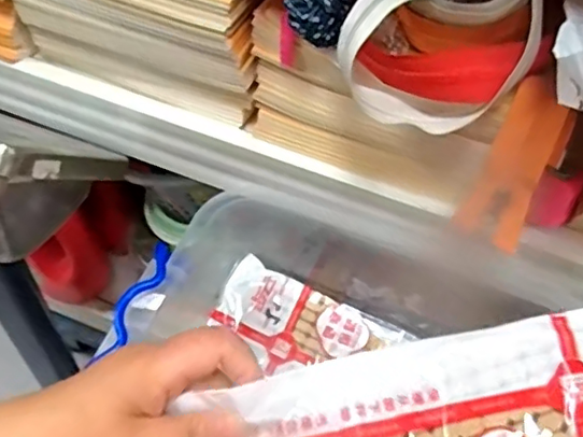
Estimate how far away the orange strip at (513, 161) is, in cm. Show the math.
Opposite edges: (551, 72), (471, 233)
True size ≈ 10.6 cm
Size in pixels = √((551 − 471)² + (233 − 72)²) = 180 px
Focal length ≈ 640 px
Depth = focal length × true size ÷ size in pixels = 640 × 10.6 ÷ 180 = 37.7 cm
